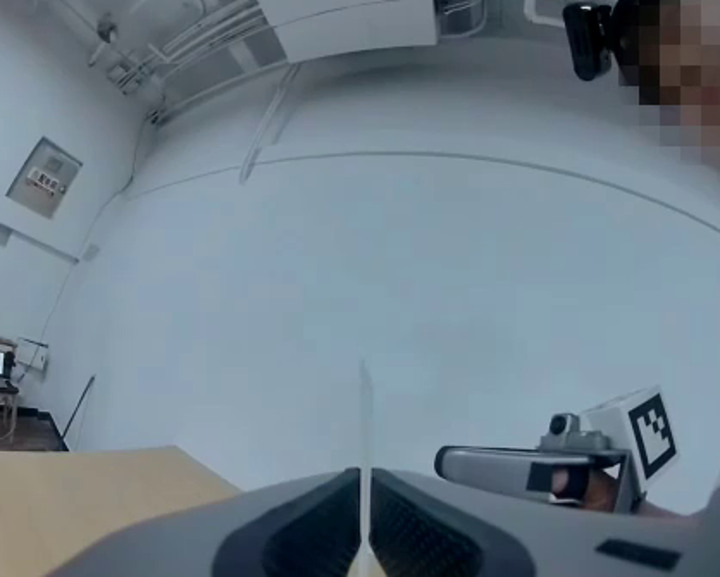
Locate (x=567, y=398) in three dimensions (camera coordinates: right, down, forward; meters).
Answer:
(0.571, 0.276, 0.551)

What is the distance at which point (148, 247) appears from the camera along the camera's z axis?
1.361 meters

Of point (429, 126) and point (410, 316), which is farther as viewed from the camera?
point (429, 126)

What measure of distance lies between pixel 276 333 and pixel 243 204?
70.4 cm

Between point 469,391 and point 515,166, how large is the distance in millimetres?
847

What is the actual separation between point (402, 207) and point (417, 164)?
225mm

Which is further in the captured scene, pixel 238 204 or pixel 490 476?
pixel 238 204

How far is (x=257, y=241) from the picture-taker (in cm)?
105.9

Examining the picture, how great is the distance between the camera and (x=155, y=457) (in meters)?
0.648

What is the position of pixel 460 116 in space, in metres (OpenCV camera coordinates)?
(0.454, -0.813, 1.097)

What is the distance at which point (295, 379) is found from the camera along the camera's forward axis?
77.5 centimetres

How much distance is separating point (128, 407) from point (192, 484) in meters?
0.730

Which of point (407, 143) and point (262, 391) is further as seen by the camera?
point (407, 143)

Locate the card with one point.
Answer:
(366,440)

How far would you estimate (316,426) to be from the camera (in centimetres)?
69.8

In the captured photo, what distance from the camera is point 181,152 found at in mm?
1732

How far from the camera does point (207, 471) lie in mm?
708

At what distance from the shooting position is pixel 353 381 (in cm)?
72.6
